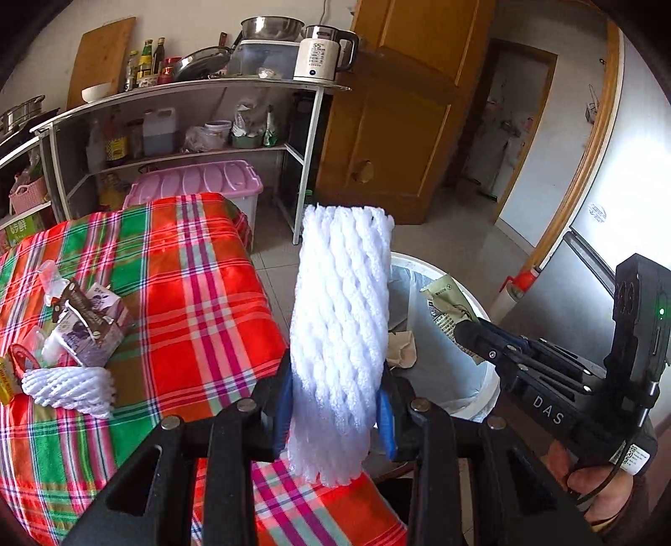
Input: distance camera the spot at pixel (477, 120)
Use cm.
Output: 207.5
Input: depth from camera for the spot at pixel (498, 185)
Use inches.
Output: 111.4
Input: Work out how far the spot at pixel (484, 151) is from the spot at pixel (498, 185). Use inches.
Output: 24.0
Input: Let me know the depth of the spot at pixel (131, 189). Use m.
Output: 0.726
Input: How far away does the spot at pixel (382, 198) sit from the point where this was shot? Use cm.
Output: 133.6
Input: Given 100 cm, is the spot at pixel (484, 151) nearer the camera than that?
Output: Nope
